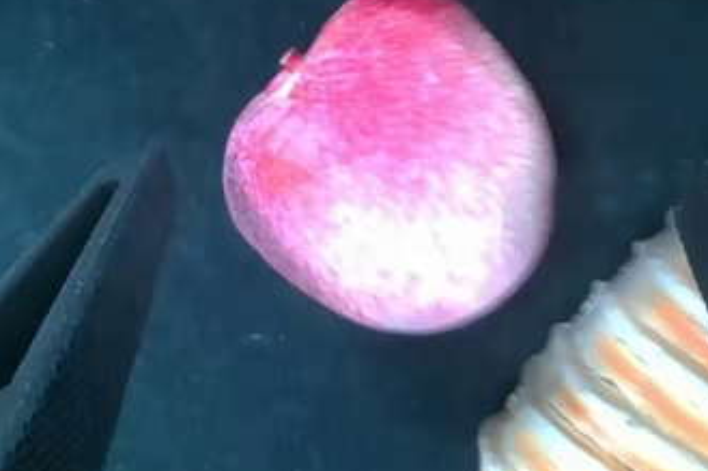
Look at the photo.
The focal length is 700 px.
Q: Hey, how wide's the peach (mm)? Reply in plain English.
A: Somewhere near 65 millimeters.
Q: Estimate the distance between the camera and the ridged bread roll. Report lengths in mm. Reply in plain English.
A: The depth is 160 millimeters.
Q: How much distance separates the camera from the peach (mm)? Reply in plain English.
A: It's 121 millimeters away.
